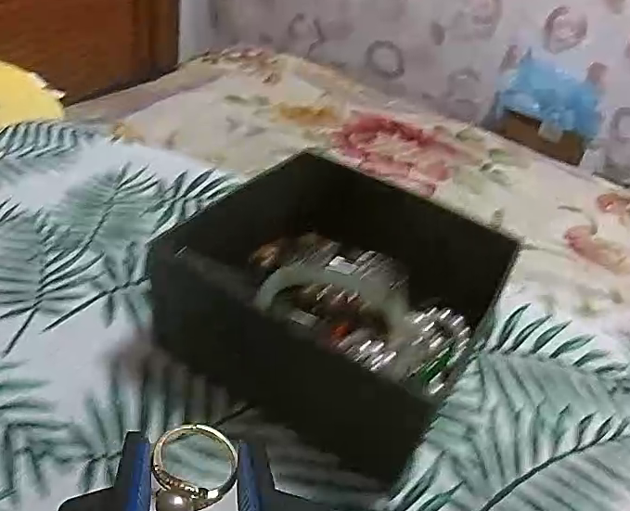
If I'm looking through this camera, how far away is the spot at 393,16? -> 78.8 inches
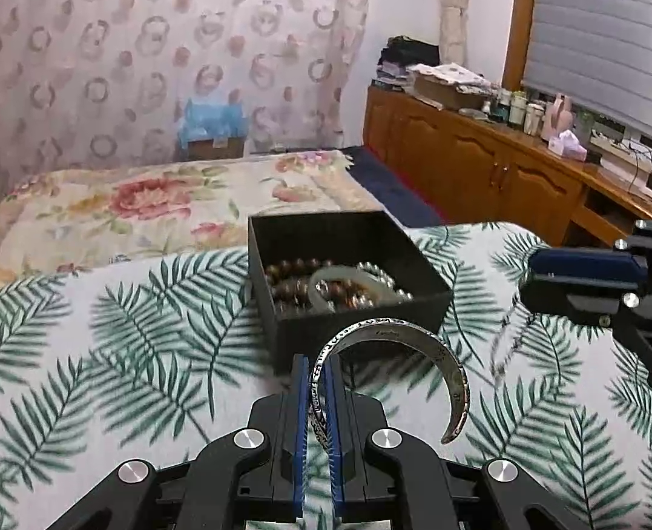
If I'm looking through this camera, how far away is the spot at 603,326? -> 4.5 inches
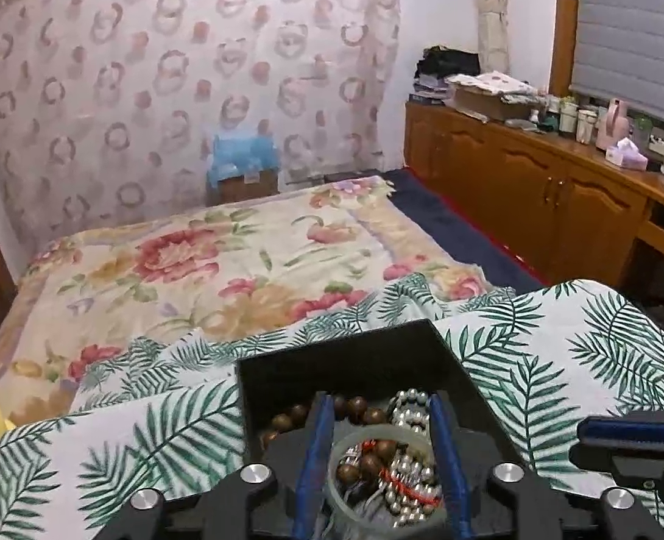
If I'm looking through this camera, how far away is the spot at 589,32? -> 48.9 inches
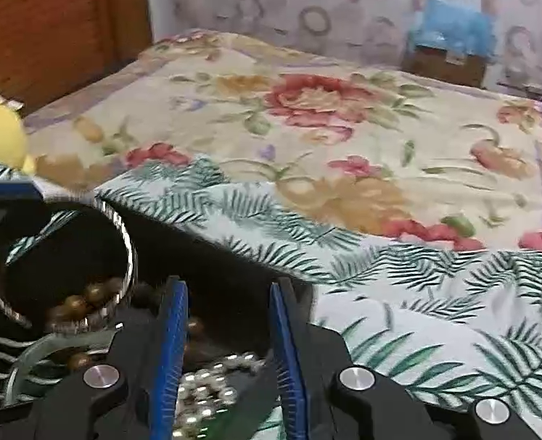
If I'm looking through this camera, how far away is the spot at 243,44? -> 51.9 inches
